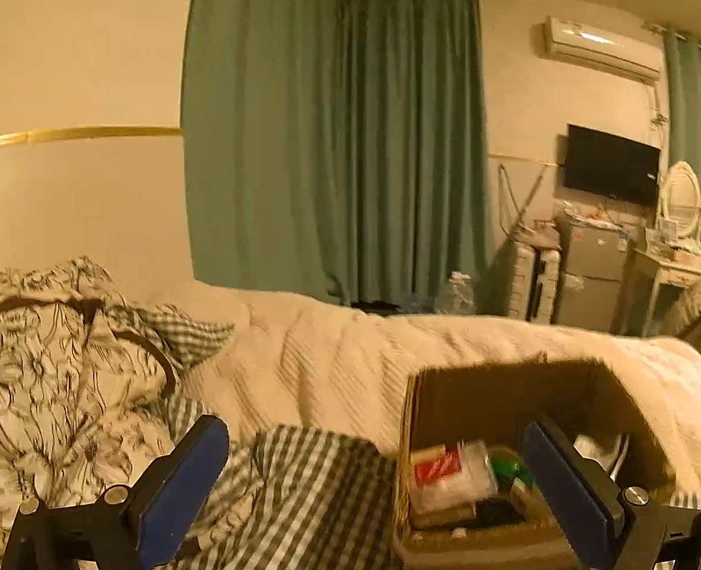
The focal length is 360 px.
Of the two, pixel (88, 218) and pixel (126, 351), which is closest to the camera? Pixel (126, 351).
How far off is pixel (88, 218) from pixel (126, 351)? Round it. Approx. 41 cm.
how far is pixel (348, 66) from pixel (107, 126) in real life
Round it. Approx. 175 cm.
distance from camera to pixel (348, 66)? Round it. Approx. 193 cm.
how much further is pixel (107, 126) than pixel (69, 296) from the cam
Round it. Approx. 25 cm.
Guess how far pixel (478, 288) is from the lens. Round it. Approx. 207 cm.
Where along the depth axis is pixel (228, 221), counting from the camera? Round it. Approx. 110 cm.
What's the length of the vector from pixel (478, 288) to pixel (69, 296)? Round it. Approx. 206 cm.
